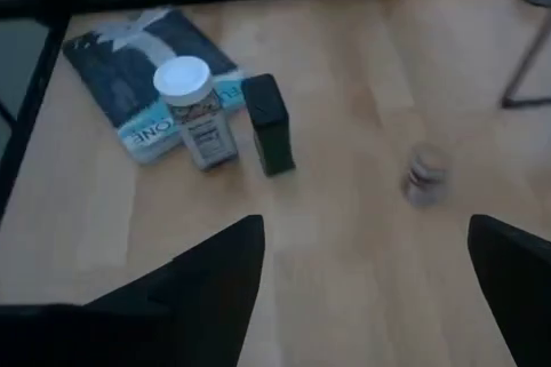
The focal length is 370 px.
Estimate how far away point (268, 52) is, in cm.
47.0
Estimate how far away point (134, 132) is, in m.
0.38
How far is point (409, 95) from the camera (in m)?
0.43
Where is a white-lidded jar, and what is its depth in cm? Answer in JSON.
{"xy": [182, 78], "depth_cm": 29.6}
